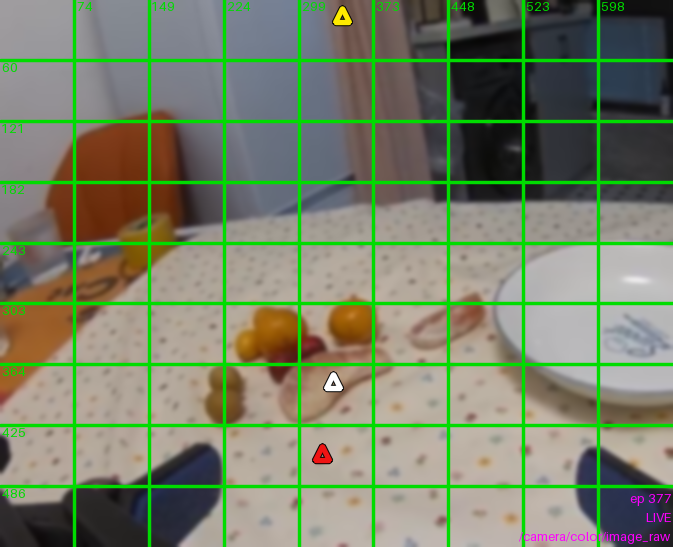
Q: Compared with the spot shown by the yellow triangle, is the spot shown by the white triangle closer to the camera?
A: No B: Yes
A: B
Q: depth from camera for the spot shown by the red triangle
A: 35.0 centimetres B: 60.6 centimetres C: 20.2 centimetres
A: A
